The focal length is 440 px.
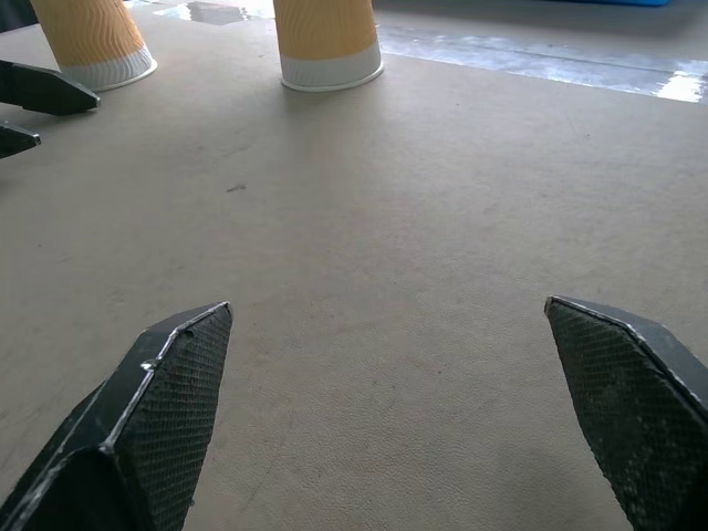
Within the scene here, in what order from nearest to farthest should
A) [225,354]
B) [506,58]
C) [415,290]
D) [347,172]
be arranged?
[225,354] → [415,290] → [347,172] → [506,58]

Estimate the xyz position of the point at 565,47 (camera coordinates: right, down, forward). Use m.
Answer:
(0.149, -0.150, 0.297)

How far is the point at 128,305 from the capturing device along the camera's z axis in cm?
16.5

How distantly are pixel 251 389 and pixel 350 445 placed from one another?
0.035 m

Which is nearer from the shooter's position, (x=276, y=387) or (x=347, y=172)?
(x=276, y=387)

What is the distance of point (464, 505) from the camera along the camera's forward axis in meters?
0.102

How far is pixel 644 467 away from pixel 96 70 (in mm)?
402

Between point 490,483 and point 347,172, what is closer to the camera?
point 490,483

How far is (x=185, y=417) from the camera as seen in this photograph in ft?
0.244

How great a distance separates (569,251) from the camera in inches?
6.15

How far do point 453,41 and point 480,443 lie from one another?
31.2 centimetres

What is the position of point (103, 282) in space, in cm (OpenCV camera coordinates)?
(-9.9, 0.7, 17.6)

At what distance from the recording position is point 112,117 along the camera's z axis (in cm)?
30.7

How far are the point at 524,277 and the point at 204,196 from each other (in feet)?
0.492

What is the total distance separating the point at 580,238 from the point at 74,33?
0.361 meters

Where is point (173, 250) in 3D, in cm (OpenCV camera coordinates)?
(-7.4, -0.7, 18.6)

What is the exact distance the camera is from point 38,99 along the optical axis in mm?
299

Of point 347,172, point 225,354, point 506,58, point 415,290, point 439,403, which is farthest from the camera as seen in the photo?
point 506,58

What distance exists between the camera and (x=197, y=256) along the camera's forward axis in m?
0.181

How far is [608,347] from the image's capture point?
77 mm

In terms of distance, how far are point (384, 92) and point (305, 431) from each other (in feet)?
0.737

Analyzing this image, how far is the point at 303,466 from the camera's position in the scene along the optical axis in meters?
0.114

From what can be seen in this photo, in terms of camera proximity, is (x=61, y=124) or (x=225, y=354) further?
(x=61, y=124)
